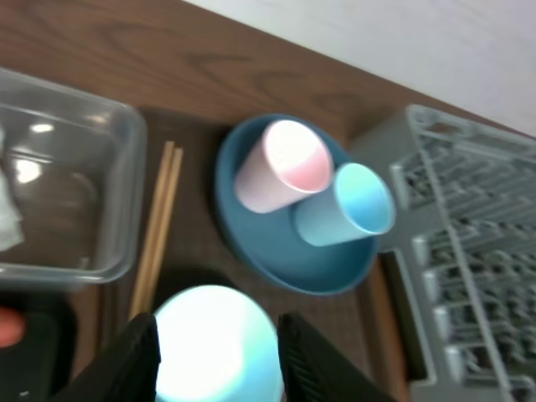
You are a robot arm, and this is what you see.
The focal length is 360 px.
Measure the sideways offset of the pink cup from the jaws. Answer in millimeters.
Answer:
right: 63 mm
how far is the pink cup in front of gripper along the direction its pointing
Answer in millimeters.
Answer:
280 mm
